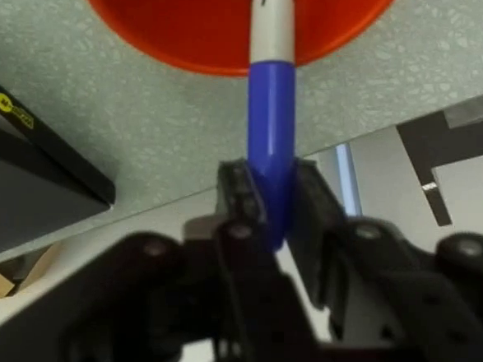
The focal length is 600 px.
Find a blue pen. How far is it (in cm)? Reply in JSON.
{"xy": [271, 75], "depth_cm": 16.5}
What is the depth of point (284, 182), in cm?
16.4
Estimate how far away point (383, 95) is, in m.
0.300
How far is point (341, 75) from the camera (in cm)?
29.4
